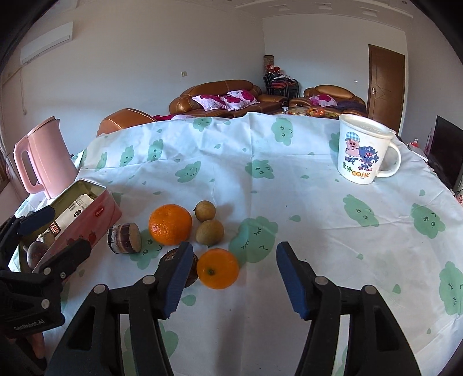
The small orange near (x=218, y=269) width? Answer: 3.3 cm
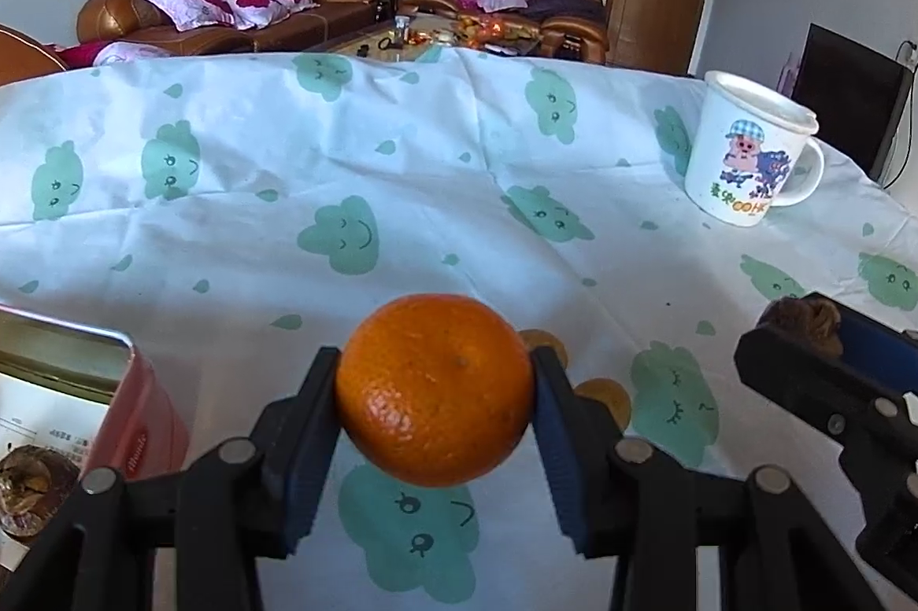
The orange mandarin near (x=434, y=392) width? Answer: 4.3 cm
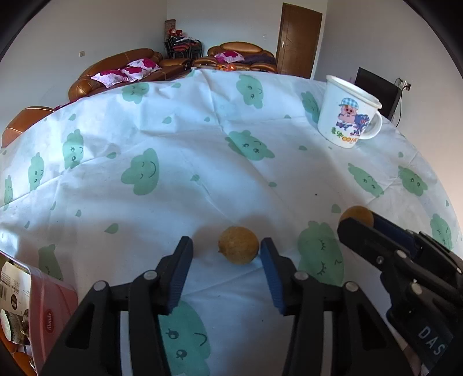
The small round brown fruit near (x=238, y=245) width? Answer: 2.6 cm
